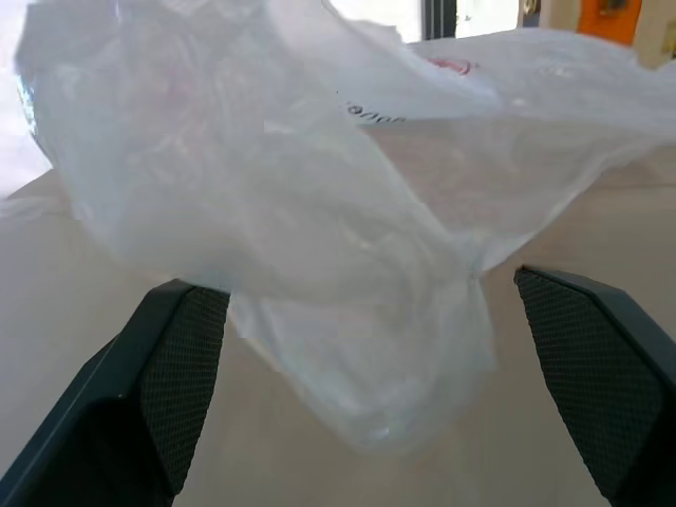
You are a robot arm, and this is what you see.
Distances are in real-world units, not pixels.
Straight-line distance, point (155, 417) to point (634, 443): 0.07 m.
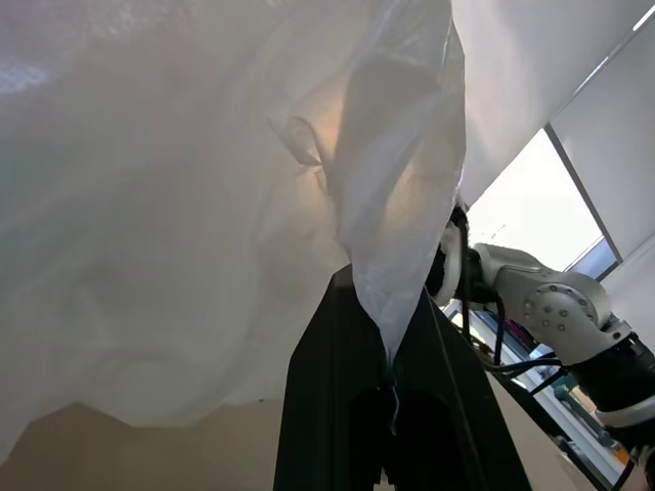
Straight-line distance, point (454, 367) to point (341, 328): 0.02 m.
